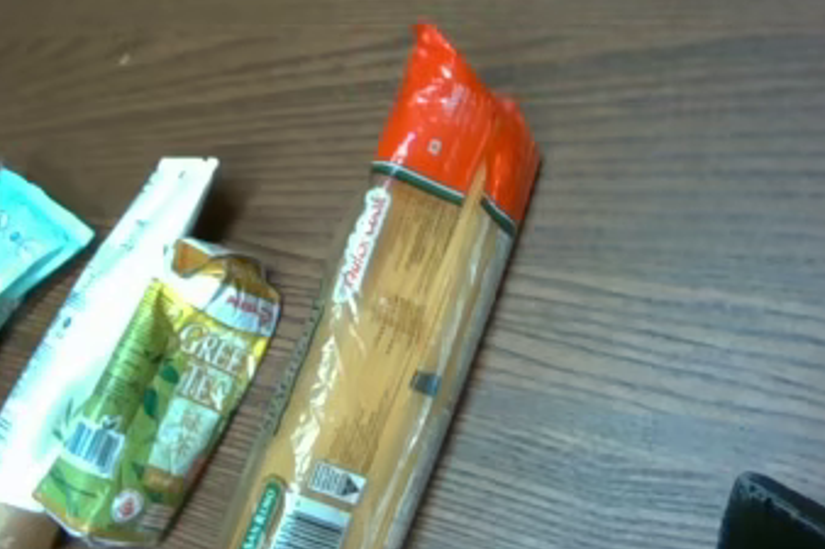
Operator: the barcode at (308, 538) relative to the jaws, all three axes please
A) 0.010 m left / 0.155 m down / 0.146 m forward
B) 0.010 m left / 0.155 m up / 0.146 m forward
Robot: A)
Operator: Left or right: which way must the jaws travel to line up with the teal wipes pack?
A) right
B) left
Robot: B)
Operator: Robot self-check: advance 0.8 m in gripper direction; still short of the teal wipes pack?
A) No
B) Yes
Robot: A)
